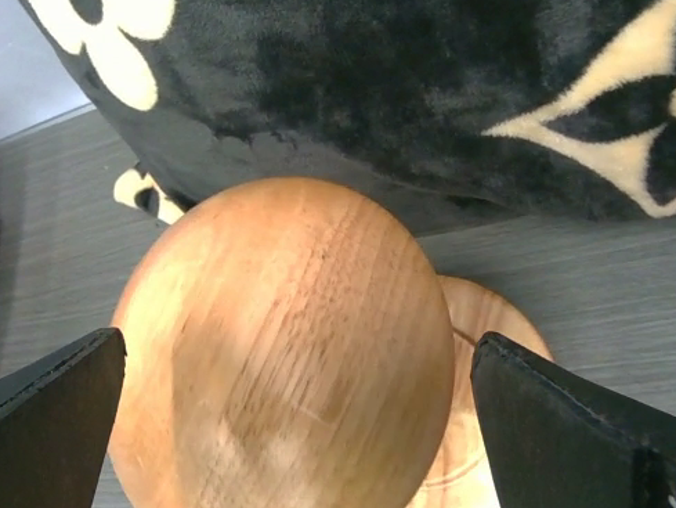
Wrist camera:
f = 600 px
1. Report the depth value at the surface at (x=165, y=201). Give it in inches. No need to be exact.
19in.
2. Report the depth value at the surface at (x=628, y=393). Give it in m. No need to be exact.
0.33m.
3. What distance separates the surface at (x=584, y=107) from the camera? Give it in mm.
243mm.
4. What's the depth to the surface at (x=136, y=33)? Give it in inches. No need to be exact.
10in.
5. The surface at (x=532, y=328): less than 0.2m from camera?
No.
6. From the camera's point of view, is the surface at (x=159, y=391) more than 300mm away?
No.
